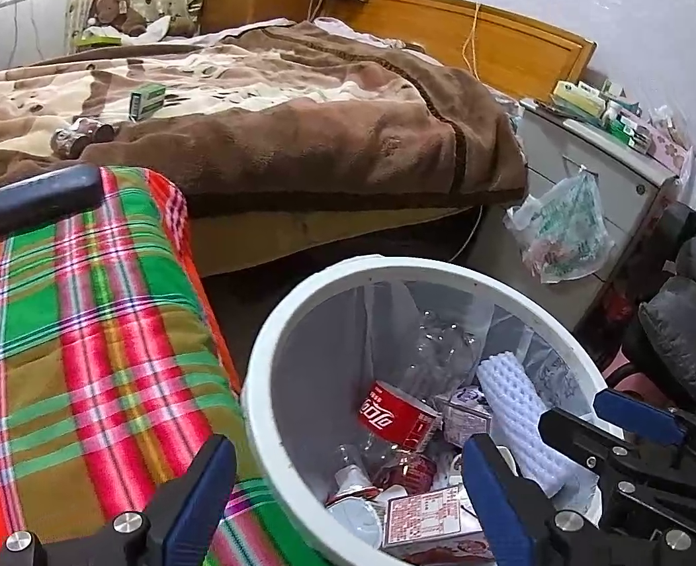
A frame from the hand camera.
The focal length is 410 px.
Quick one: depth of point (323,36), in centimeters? approximately 147 cm
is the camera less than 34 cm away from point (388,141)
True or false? false
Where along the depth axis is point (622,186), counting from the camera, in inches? approximately 28 in
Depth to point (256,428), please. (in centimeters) approximately 17 cm
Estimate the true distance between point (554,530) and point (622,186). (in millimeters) approximately 899 mm
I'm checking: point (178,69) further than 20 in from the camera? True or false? true
